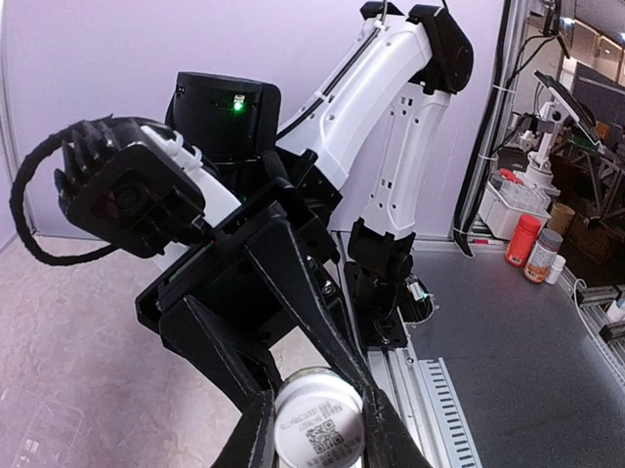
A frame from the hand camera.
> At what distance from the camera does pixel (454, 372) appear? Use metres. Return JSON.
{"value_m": 0.428}
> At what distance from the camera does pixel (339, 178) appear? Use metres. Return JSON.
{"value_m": 0.278}
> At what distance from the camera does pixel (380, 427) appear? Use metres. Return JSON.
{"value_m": 0.071}
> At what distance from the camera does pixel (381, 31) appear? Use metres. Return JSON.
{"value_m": 0.282}
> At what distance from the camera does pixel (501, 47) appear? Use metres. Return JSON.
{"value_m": 0.521}
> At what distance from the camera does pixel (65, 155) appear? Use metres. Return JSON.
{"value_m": 0.083}
